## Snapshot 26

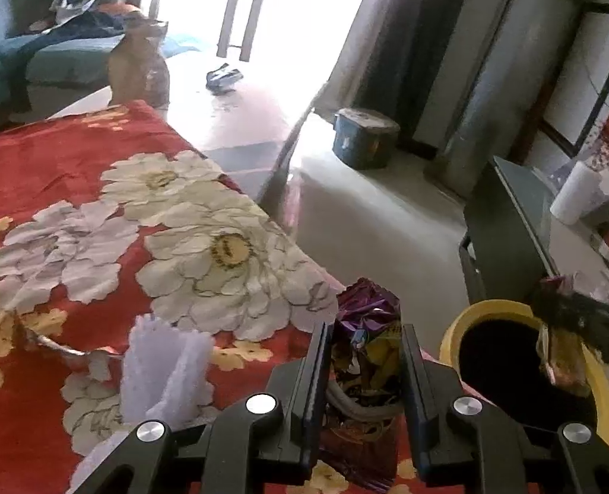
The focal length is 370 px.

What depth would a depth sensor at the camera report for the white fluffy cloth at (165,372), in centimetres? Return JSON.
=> {"answer_cm": 20.3}
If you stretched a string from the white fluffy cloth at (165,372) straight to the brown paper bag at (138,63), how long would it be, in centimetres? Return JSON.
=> {"answer_cm": 87.8}
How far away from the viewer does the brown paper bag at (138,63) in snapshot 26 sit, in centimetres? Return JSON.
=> {"answer_cm": 79.4}
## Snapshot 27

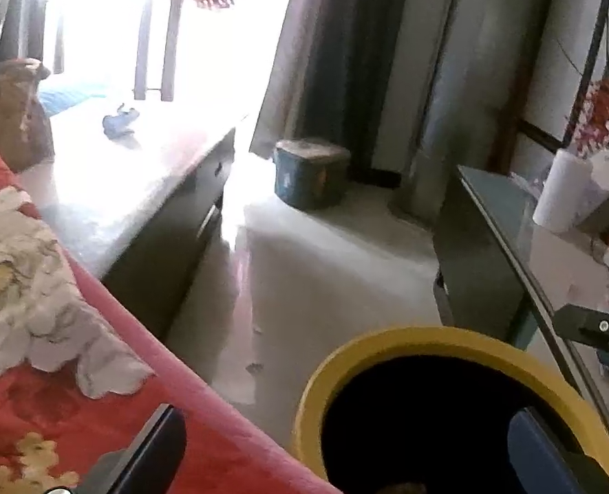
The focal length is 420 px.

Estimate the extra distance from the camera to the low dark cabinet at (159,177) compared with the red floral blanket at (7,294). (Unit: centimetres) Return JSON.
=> {"answer_cm": 62.2}
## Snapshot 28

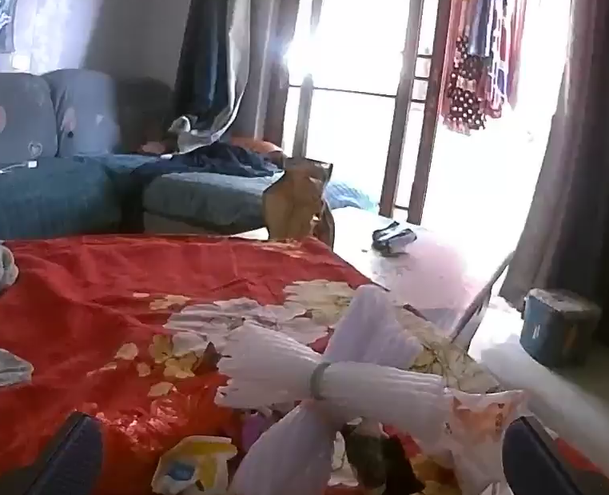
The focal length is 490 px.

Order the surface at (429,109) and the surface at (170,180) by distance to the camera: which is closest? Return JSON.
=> {"answer": "surface at (170,180)"}
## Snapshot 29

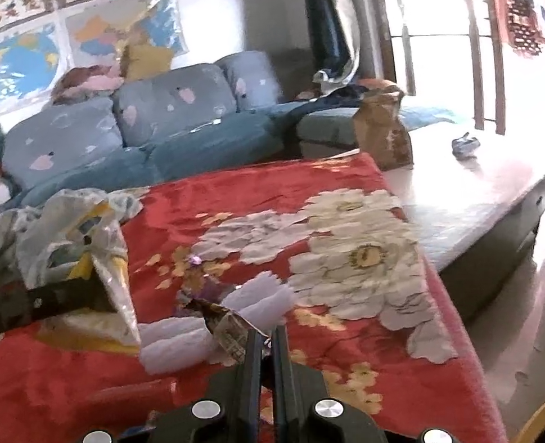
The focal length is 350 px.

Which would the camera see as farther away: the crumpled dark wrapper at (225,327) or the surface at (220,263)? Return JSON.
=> {"answer": "surface at (220,263)"}
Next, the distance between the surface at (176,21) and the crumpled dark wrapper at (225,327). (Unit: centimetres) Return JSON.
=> {"answer_cm": 325.0}
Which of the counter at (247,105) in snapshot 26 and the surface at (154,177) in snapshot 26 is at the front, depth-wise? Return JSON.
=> {"answer": "surface at (154,177) in snapshot 26"}
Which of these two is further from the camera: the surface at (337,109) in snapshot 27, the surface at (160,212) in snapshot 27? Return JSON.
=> {"answer": "surface at (337,109) in snapshot 27"}
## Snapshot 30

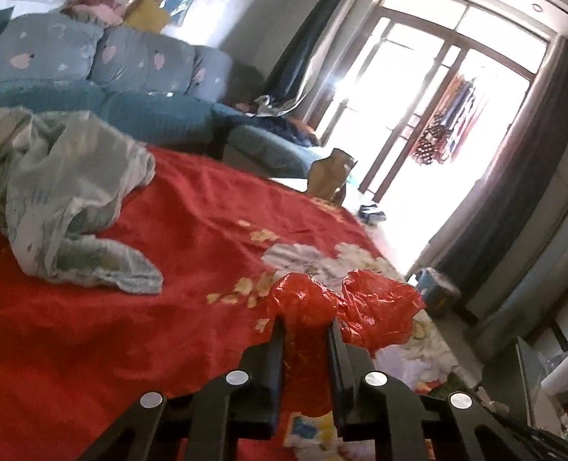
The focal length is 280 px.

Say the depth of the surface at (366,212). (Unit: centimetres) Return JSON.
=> {"answer_cm": 132.4}
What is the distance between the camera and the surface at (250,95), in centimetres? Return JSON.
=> {"answer_cm": 274.4}
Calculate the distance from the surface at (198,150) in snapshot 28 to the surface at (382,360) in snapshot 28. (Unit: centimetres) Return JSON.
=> {"answer_cm": 239.3}
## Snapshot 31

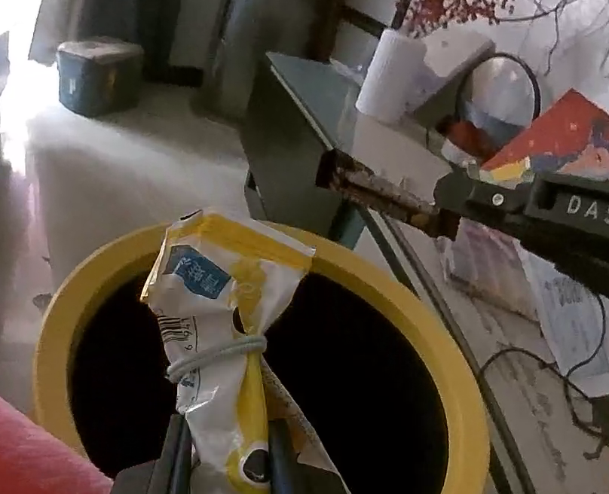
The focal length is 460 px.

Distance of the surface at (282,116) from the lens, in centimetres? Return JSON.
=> {"answer_cm": 100.2}
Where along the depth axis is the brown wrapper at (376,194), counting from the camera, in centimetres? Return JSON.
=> {"answer_cm": 22.5}
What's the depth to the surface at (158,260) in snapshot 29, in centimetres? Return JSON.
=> {"answer_cm": 42.9}
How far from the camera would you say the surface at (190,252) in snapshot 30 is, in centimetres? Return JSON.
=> {"answer_cm": 30.5}
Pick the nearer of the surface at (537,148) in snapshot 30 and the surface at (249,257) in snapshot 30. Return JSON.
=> {"answer": "surface at (249,257) in snapshot 30"}
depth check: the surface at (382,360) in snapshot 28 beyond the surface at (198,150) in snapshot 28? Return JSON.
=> {"answer": false}
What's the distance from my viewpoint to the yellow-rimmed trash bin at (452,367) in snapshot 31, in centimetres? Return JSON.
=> {"answer_cm": 29.6}
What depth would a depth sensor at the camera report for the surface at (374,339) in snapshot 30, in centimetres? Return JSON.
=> {"answer_cm": 12.8}
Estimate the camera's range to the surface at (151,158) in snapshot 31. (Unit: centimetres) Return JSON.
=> {"answer_cm": 138.8}
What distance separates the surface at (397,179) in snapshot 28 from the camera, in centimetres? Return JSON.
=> {"answer_cm": 264.8}
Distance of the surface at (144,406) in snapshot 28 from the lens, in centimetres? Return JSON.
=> {"answer_cm": 33.6}
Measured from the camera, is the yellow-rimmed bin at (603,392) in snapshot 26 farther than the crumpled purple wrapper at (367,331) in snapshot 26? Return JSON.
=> {"answer": true}
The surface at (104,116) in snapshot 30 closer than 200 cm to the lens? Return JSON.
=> {"answer": true}
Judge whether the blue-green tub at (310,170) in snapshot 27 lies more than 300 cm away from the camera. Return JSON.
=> {"answer": false}
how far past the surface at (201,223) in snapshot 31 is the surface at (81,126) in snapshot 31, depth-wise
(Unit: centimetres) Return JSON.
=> {"answer_cm": 131.1}
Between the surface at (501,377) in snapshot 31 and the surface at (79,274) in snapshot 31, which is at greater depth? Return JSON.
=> {"answer": "surface at (501,377) in snapshot 31"}
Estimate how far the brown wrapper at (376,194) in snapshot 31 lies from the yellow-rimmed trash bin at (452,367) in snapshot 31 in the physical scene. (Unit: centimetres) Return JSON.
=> {"answer_cm": 14.2}
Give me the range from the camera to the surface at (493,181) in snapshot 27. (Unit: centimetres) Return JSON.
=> {"answer_cm": 113.4}
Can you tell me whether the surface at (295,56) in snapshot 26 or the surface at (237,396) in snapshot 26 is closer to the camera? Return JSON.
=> {"answer": "surface at (237,396) in snapshot 26"}
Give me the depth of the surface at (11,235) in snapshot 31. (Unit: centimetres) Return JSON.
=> {"answer_cm": 93.7}
